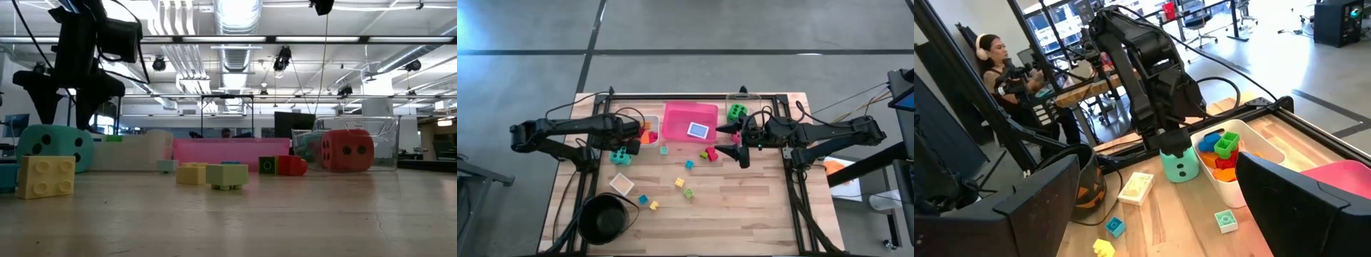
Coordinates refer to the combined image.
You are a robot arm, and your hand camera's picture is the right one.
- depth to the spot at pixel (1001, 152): 348.1 cm.
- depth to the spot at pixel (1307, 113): 204.1 cm.
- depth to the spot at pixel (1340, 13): 275.6 cm.
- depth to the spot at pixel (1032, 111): 175.1 cm.
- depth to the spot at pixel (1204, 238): 43.6 cm.
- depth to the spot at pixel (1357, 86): 213.6 cm.
